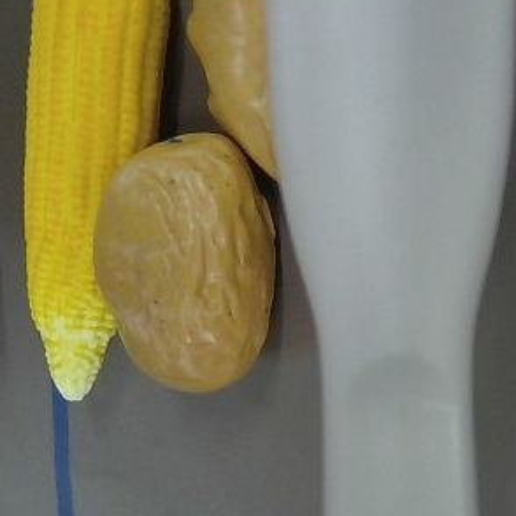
Query: What's the physical length of the potato near column 185, row 250?
A) 0.053 meters
B) 0.090 meters
Result: B
Query: Grasp planning: width of the potato near column 185, row 250?
A) 0.029 meters
B) 0.013 meters
C) 0.063 meters
D) 0.006 meters
Result: C
Query: What depth would a depth sensor at the camera report for the potato near column 185, row 250?
A) 0.583 meters
B) 0.272 meters
Result: B
